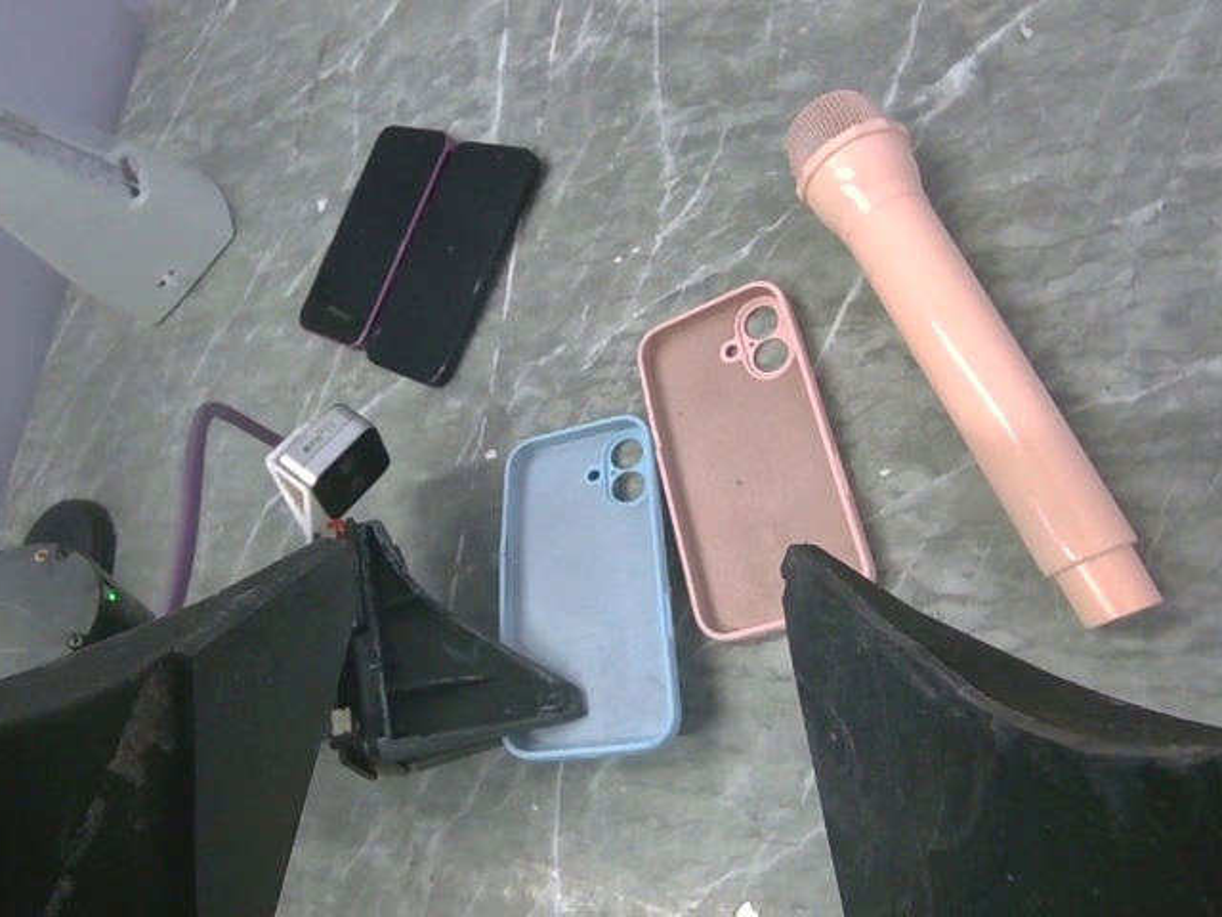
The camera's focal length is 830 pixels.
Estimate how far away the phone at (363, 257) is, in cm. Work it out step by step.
Physical span ≈ 14.5 cm
Edges: (329, 337), (419, 128)
Apparent span = √((419 - 329)² + (337 - 128)²) = 228 px
Distance = focal length · physical span / apparent span = 830 · 14.5 / 228 = 52.8 cm
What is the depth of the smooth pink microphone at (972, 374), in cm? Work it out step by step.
Physical span ≈ 22.9 cm
Edges: (815, 99), (1113, 620)
Apparent span = √((1113 - 815)² + (620 - 99)²) = 600 px
Distance = focal length · physical span / apparent span = 830 · 22.9 / 600 = 31.7 cm
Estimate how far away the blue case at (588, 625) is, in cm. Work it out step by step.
Physical span ≈ 15.4 cm
Edges: (581, 426), (593, 756)
Apparent span = √((593 - 581)² + (756 - 426)²) = 330 px
Distance = focal length · physical span / apparent span = 830 · 15.4 / 330 = 38.7 cm
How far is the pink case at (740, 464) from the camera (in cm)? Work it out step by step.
Physical span ≈ 7.6 cm
Edges: (665, 488), (831, 436)
Apparent span = √((831 - 665)² + (488 - 436)²) = 174 px
Distance = focal length · physical span / apparent span = 830 · 7.6 / 174 = 36.3 cm
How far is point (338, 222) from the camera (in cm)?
56.0
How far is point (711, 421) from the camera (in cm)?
37.7
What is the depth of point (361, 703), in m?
0.319
